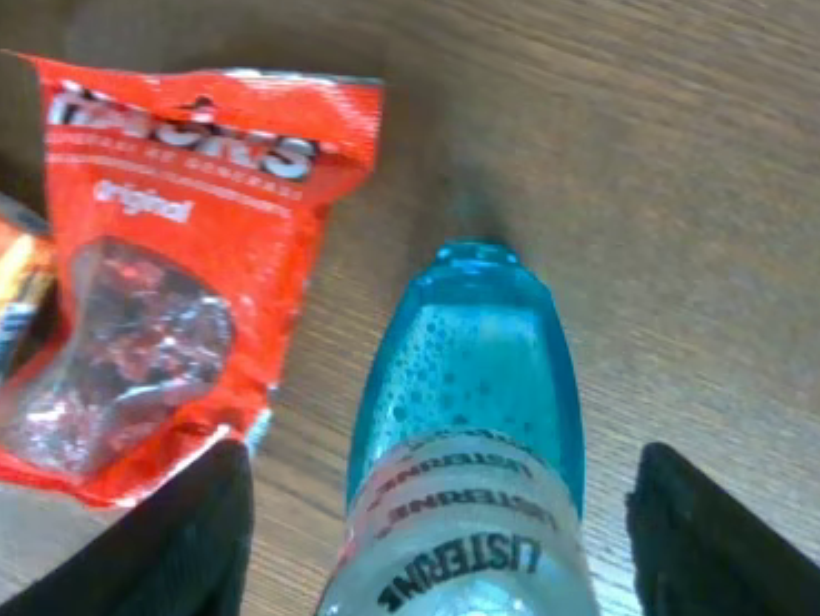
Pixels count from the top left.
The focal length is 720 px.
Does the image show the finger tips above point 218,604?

Yes.

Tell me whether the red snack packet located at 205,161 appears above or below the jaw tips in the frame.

Above.

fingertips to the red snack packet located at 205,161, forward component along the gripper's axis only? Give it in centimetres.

13.9 cm.

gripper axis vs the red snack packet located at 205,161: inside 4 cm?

No.

